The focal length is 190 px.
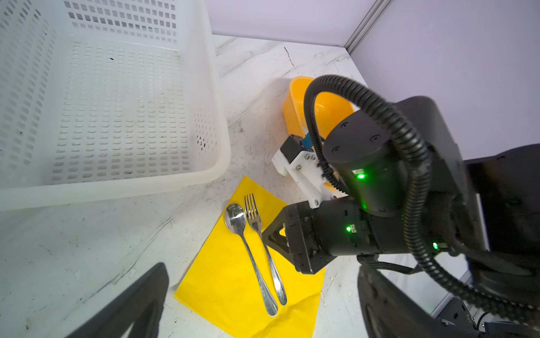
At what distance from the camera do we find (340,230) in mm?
185

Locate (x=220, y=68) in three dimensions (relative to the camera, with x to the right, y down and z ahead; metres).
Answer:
(-0.102, -0.207, 0.432)

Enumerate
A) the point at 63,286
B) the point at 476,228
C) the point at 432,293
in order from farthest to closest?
the point at 432,293
the point at 63,286
the point at 476,228

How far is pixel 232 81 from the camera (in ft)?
1.411

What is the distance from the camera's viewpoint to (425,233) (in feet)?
0.438

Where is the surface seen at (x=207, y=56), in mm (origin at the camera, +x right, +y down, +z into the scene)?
(-88, -156, 288)

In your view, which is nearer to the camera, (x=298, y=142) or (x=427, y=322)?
(x=427, y=322)

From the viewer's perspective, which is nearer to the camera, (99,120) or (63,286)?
(63,286)

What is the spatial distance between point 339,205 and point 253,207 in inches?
6.70

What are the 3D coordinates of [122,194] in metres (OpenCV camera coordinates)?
(-0.140, 0.026, 0.186)

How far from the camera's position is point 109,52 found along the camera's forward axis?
1.144 ft

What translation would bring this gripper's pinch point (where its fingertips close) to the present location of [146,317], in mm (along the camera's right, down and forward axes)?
(-49, 8, -15)

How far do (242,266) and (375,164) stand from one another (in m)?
0.245

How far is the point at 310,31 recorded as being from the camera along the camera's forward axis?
1.998 ft

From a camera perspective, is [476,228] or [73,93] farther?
[73,93]

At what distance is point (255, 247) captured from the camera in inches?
12.04

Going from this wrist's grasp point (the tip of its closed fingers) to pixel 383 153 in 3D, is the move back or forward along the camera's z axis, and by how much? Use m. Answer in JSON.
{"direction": "forward", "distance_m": 0.020}

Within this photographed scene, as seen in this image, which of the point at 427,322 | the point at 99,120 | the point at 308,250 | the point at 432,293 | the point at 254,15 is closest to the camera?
the point at 427,322

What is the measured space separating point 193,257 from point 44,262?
16.4 centimetres

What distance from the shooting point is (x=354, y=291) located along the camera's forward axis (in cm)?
33.8

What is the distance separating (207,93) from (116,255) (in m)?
0.237

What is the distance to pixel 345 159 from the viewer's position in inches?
4.97

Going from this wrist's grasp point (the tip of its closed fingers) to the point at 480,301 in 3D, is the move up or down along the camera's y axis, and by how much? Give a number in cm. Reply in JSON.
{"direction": "down", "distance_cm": 2.6}

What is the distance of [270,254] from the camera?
309 mm

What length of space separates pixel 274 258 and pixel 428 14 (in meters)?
0.721

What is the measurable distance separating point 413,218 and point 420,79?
25.13 inches

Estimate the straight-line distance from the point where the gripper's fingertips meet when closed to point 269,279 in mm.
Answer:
230
